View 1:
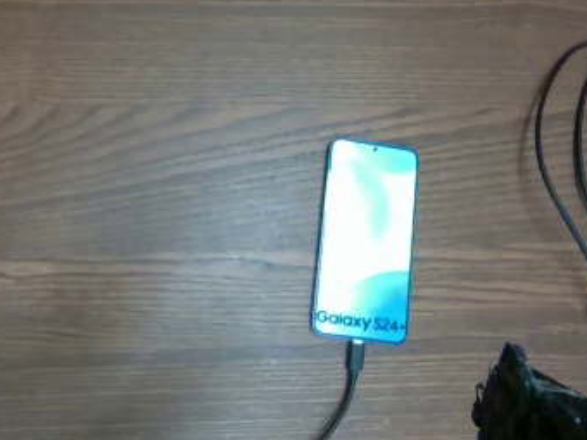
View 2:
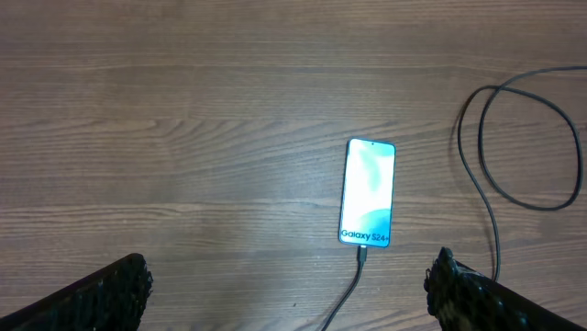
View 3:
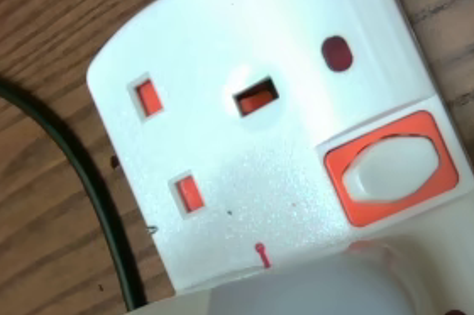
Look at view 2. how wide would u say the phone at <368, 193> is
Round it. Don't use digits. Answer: seven centimetres
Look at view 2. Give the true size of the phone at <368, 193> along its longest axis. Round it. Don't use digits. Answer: sixteen centimetres
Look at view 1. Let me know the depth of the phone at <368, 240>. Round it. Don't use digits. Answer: forty-five centimetres
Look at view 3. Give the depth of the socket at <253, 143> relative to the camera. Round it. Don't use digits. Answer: eleven centimetres
